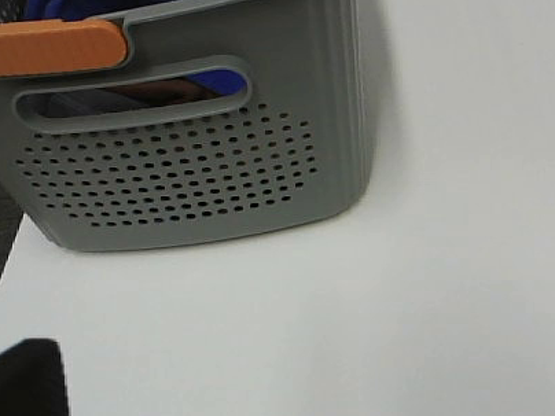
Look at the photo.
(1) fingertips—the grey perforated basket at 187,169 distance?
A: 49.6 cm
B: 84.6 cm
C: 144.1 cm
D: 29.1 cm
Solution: D
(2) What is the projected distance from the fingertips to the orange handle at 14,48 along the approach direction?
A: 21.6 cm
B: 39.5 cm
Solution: A
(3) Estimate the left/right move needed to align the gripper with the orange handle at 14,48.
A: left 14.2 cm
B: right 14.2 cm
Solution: A
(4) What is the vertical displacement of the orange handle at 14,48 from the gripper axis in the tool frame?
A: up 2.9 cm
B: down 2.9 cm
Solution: A
